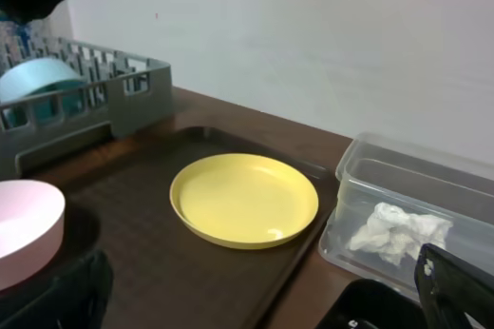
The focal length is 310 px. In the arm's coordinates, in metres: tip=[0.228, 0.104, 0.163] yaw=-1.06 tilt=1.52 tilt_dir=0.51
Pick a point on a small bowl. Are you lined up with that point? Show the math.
Small bowl: pixel (9, 212)
Going straight down, the gripper lands: below the picture
Error right in the picture ≈ -0.250 m
Error up in the picture ≈ 0.187 m
Picture right, in the arm's axes = (cos(yaw), sin(yaw)) = (cos(-1.06), sin(-1.06)) = (0.489, -0.872)
Picture up, in the arm's axes = (-sin(yaw), cos(yaw)) = (0.872, 0.489)
Move = error right * picture right + error up * picture up = -0.250 * (0.489, -0.872) + 0.187 * (0.872, 0.489) = (0.041, 0.309) m
New position = tip + move = (0.228, 0.104) + (0.041, 0.309) = (0.269, 0.413) m
Distance to move = sqrt(0.041^2 + 0.309^2) = 0.312 m
Lined up (within 0.02 m)? 0.312 >= 0.02, so no
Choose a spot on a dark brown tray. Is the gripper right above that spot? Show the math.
Dark brown tray: pixel (199, 286)
Going straight down, the gripper lands: below the picture
Error right in the picture ≈ -0.044 m
Error up in the picture ≈ 0.131 m
Picture right, in the arm's axes = (cos(yaw), sin(yaw)) = (cos(-1.06), sin(-1.06)) = (0.489, -0.872)
Picture up, in the arm's axes = (-sin(yaw), cos(yaw)) = (0.872, 0.489)
Move = error right * picture right + error up * picture up = -0.044 * (0.489, -0.872) + 0.131 * (0.872, 0.489) = (0.093, 0.102) m
New position = tip + move = (0.228, 0.104) + (0.093, 0.102) = (0.321, 0.206) m
Distance to move = sqrt(0.093^2 + 0.102^2) = 0.138 m
Lined up (within 0.02 m)? 0.138 >= 0.02, so no
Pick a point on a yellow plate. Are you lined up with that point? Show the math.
Yellow plate: pixel (244, 200)
Going straight down, the gripper lands: below the picture
Error right in the picture ≈ -0.008 m
Error up in the picture ≈ 0.262 m
Picture right, in the arm's axes = (cos(yaw), sin(yaw)) = (cos(-1.06), sin(-1.06)) = (0.489, -0.872)
Picture up, in the arm's axes = (-sin(yaw), cos(yaw)) = (0.872, 0.489)
Move = error right * picture right + error up * picture up = -0.008 * (0.489, -0.872) + 0.262 * (0.872, 0.489) = (0.225, 0.135) m
New position = tip + move = (0.228, 0.104) + (0.225, 0.135) = (0.453, 0.239) m
Distance to move = sqrt(0.225^2 + 0.135^2) = 0.262 m
Lined up (within 0.02 m)? 0.262 >= 0.02, so no
